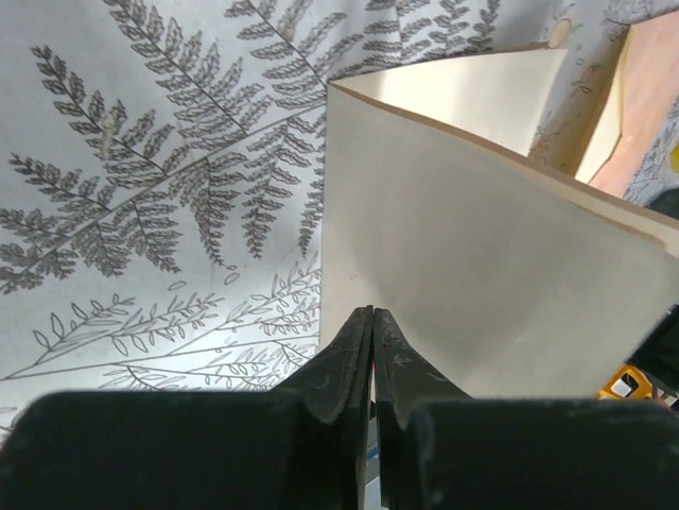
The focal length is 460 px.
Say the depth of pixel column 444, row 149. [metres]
Somewhere near 0.113m.
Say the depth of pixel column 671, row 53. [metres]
Somewhere near 0.231m.
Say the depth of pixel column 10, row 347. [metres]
Somewhere near 0.114m.
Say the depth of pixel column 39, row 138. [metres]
Somewhere near 0.090m.
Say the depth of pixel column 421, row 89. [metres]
Somewhere near 0.140m.
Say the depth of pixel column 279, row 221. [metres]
Somewhere near 0.140m.
